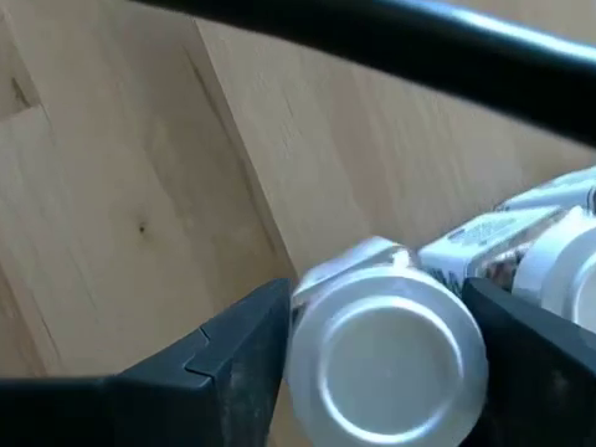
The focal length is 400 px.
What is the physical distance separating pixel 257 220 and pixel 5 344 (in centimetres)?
15.9

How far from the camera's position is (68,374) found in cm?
24.4

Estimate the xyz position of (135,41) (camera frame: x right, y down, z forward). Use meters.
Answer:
(-0.095, -0.108, 0.249)

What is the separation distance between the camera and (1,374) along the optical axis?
0.805 ft

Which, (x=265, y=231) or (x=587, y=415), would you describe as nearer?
(x=587, y=415)

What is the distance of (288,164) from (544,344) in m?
0.15

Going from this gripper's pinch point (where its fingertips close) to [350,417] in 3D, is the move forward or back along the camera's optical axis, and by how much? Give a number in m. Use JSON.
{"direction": "back", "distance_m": 0.027}

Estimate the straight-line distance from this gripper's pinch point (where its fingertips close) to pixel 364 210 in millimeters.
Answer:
91

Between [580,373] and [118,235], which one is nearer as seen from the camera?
[580,373]

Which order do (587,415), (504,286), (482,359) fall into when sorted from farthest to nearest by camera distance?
1. (504,286)
2. (482,359)
3. (587,415)

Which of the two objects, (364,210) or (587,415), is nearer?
(587,415)

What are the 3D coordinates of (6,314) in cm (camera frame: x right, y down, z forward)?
(-16.5, 5.2, 24.7)

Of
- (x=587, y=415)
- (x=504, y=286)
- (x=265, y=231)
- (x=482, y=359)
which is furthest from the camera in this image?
(x=265, y=231)

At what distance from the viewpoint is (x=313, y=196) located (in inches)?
7.70

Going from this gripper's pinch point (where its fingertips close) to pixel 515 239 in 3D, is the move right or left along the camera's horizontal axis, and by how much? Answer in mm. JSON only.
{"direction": "right", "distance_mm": 43}

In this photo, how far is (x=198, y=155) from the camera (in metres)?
0.24

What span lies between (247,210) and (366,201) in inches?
3.10

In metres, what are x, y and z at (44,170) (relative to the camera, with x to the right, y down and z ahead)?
(-0.146, -0.031, 0.249)

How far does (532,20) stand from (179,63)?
7.74 inches

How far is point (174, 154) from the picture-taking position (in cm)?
24.5

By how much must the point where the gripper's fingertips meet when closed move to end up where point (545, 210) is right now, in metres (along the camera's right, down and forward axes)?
(0.059, -0.023, 0.017)

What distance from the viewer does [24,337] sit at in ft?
0.81

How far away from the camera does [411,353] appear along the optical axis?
0.08 metres

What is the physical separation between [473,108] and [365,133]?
0.184 ft

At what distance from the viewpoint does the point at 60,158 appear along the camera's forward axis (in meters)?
0.25

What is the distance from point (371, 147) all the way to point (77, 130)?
0.17 meters

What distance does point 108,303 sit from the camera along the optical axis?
24.4 centimetres
